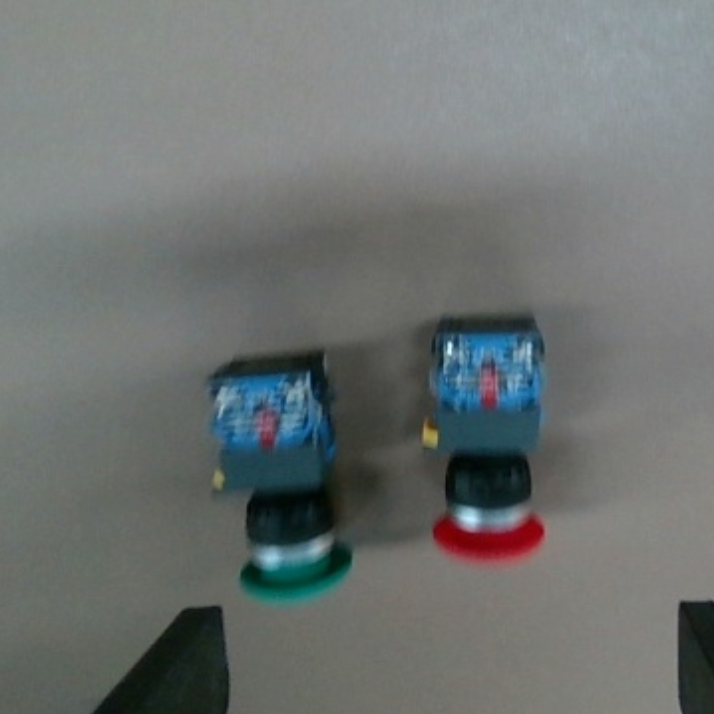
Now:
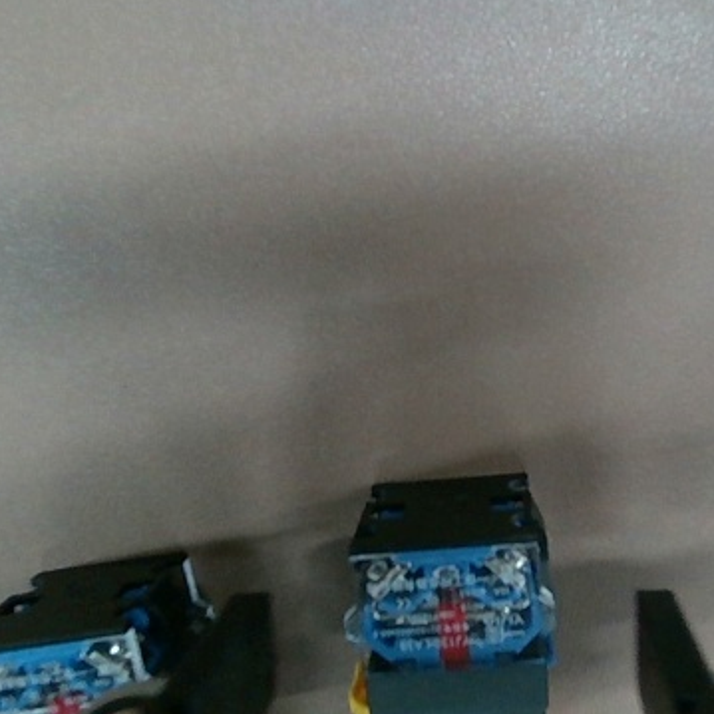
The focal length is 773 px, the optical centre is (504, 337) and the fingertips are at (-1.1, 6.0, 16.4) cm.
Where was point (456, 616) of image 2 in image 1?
[491, 380]
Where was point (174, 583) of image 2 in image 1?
[318, 365]
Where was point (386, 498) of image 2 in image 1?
[451, 320]
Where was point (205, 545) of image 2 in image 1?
[337, 346]
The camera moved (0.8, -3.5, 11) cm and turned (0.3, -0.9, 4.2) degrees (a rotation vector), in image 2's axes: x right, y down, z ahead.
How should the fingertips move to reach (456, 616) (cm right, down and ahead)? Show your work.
In image 1: (491, 380)
Lens distortion: small
Corrected for the turn = (491, 380) rotated by (-0.3, 0.9, -4.2) degrees = (506, 384)
Parallax in y = 384 - 616 = -232 px
Pixels from centre = 384 - 337 = 47 px
Depth = (focal length · move down - pixels from centre · move ahead) / parallax = (773 · (-3.5) - 47 · 11) / (-232) = (-2705.5 - 517) / (-232) = -3222.5 / (-232) = 13.9 cm
Right of the camera = (x - centre x) · depth / focal length = (456 - 504) · 13.9 / 773 = -0.9 cm
Down from the camera = (y - centre y) · depth / focal length = (616 - 337) · 13.9 / 773 = 5.0 cm
From the fingertips = (right, down, depth) - fingertips = (-0.9, 5.0, 13.9) - (-1.1, 6.0, 16.4) = (0.2, -1.0, -2.5) cm
Would closing now pinch that exact spot? maybe
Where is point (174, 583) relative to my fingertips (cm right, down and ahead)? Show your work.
In image 1: (318, 365)
Lens distortion: small
Corrected for the turn = (318, 365) rotated by (-0.3, 0.9, -4.2) degrees = (333, 382)
Parallax in y = 382 - 583 = -201 px
Pixels from centre = 382 - 337 = 45 px
Depth = (focal length · move down - pixels from centre · move ahead) / parallax = (773 · (-3.5) - 45 · 11) / (-201) = (-2705.5 - 495) / (-201) = -3200.5 / (-201) = 15.9 cm
Right of the camera = (x - centre x) · depth / focal length = (174 - 504) · 15.9 / 773 = -6.8 cm
Down from the camera = (y - centre y) · depth / focal length = (583 - 337) · 15.9 / 773 = 5.1 cm
From the fingertips = (right, down, depth) - fingertips = (-6.8, 5.1, 15.9) - (-1.1, 6.0, 16.4) = (-5.7, -0.9, -0.5) cm
Would closing now pinch that exact spot? no
